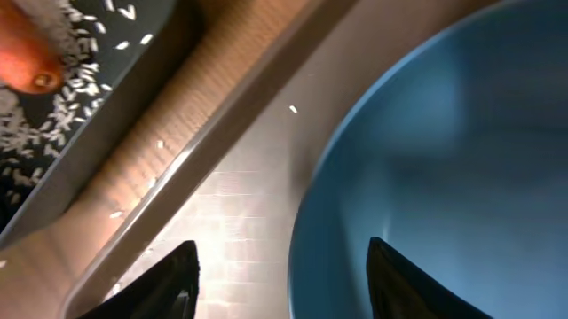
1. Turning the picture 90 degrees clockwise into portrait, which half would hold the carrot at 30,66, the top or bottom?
top
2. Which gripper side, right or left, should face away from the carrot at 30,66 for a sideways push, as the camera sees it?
right
